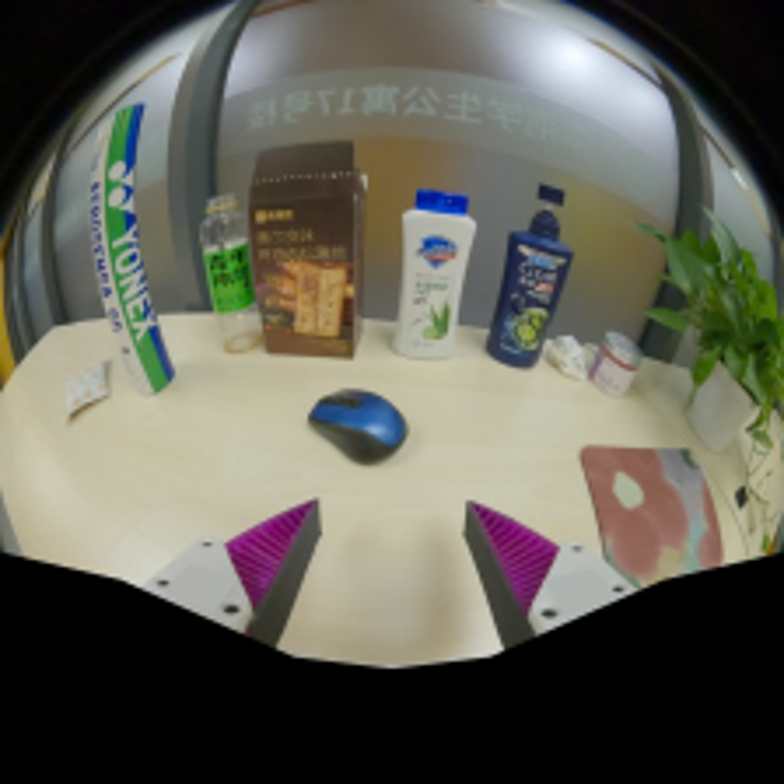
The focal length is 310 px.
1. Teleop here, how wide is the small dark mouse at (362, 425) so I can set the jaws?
I'd say 5.0 cm.
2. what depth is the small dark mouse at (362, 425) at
Roughly 24.7 cm.
